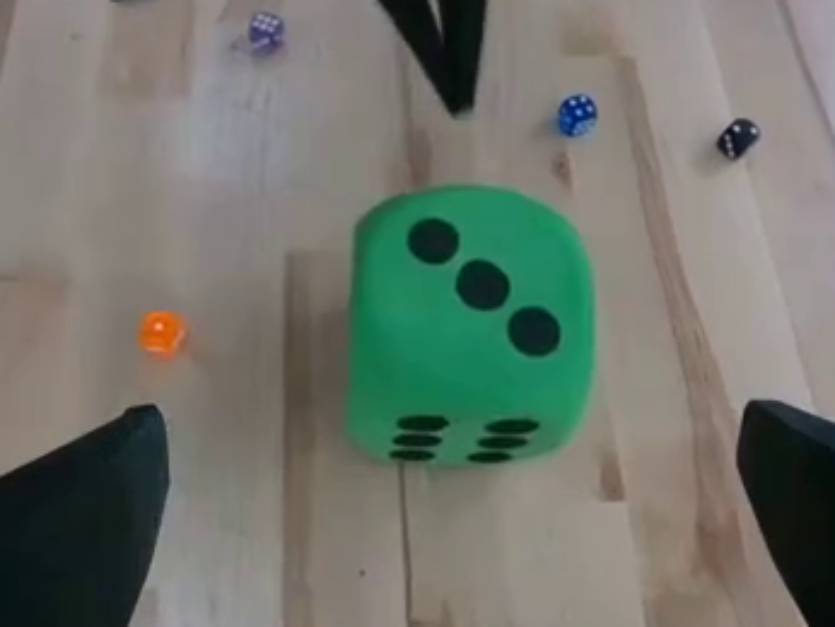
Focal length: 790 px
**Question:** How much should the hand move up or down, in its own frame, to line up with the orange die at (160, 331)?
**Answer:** 5.5 centimeters down

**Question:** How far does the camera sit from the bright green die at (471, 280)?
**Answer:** About 24.8 centimeters

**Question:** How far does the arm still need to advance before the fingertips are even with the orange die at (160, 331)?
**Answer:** About 18.6 centimeters

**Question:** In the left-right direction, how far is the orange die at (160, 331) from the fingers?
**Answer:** 10.4 centimeters left

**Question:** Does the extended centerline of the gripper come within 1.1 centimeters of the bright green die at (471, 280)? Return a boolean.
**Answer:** False

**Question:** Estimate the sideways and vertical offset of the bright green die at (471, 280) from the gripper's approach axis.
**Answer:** 1.1 centimeters right, 2.0 centimeters down

